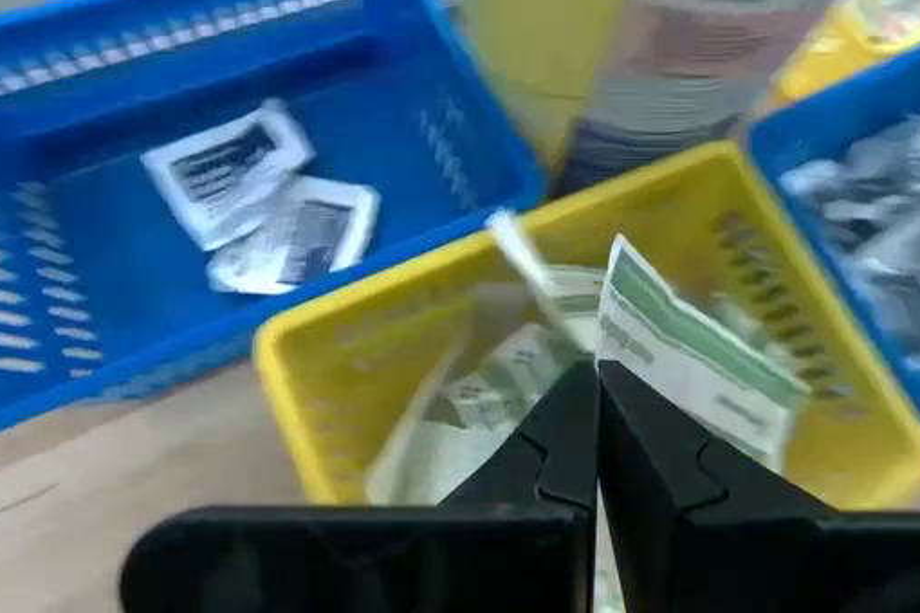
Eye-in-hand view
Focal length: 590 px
**Question:** Edge to edge, how wide is the small white packet at (220, 170) (centimetres)?
**Answer:** approximately 5.3 cm

